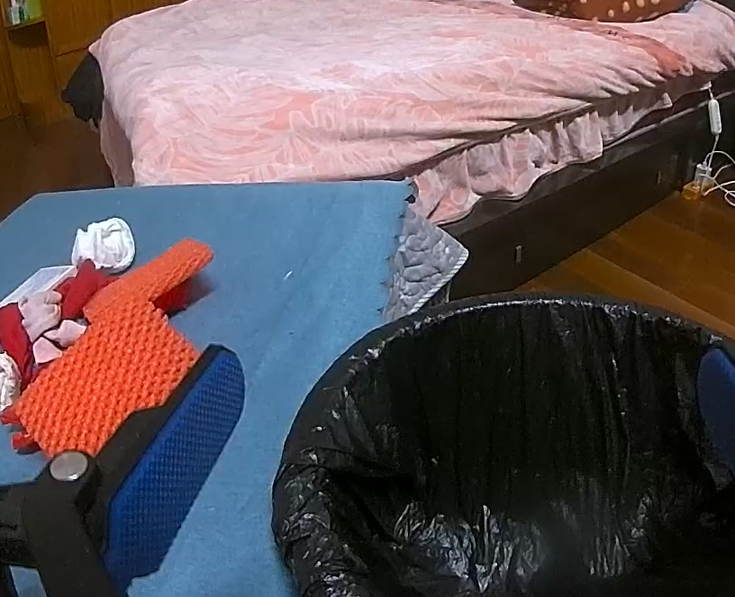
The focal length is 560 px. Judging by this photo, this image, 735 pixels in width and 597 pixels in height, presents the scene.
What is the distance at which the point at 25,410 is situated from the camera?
0.329 meters

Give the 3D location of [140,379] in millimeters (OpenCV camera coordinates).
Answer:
(-166, 63, 377)

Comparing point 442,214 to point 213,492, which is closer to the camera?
point 213,492

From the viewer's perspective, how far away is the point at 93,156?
2.306 meters

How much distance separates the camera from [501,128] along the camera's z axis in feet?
3.303

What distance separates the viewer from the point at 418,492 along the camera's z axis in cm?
43.6

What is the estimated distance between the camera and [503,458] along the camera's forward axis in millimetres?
455

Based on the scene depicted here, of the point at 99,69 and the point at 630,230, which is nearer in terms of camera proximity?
the point at 630,230

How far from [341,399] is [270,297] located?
0.546 ft

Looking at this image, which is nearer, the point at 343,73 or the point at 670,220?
the point at 343,73

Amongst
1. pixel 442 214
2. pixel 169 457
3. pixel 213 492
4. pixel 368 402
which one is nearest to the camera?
pixel 169 457

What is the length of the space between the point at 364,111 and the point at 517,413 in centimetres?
63.7

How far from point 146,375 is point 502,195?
0.867 m

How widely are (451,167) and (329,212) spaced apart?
1.486 feet

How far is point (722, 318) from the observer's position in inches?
41.94

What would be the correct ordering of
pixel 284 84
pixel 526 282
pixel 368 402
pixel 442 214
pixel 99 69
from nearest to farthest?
pixel 368 402, pixel 284 84, pixel 442 214, pixel 526 282, pixel 99 69

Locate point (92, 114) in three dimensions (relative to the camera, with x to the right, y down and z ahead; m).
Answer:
(-1.096, -0.643, 1.870)

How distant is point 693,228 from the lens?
53.40 inches

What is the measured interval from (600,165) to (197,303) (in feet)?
3.448

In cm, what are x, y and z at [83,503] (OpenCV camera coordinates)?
(-4.8, 3.5, 7.9)

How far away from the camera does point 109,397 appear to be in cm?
35.9

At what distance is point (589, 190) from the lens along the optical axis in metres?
1.228

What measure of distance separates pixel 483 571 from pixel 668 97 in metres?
1.344
